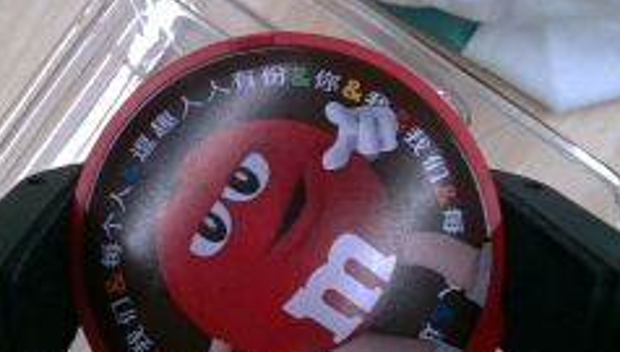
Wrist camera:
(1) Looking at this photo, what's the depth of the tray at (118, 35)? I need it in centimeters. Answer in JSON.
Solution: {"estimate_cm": 19.3}
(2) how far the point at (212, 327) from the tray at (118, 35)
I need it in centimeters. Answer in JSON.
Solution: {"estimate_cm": 14.9}
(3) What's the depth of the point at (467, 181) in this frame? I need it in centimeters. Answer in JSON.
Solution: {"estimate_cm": 7.8}
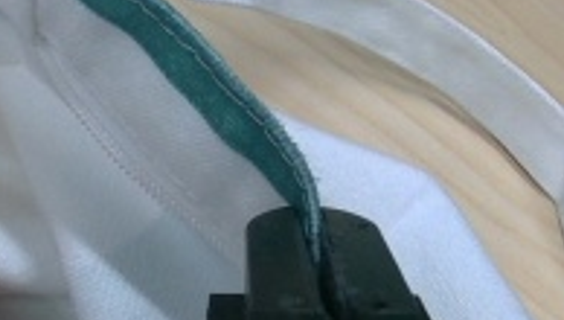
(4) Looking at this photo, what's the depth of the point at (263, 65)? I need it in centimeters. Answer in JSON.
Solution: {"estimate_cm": 23.2}
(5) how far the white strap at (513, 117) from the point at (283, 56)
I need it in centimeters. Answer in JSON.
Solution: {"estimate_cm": 8.7}
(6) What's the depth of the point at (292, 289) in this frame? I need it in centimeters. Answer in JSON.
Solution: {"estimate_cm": 7.8}
